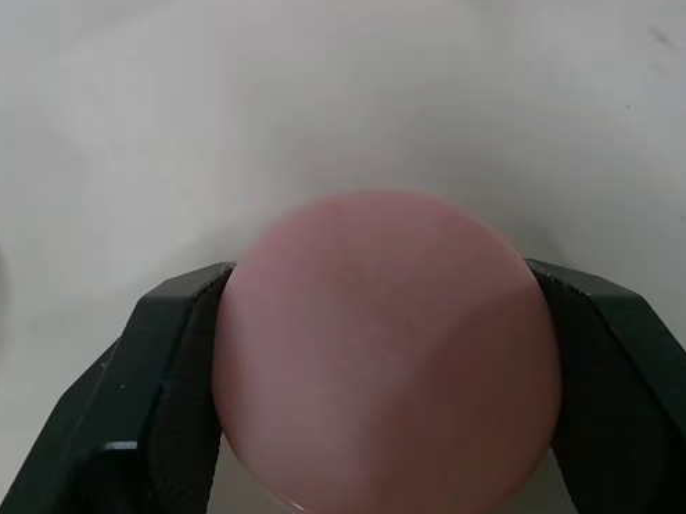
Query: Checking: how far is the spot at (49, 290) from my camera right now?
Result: 104 mm from the camera.
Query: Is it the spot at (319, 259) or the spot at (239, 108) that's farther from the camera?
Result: It's the spot at (239, 108).
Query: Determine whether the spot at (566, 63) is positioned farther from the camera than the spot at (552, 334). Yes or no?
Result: Yes
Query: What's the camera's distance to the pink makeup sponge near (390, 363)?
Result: Maybe 75 mm.
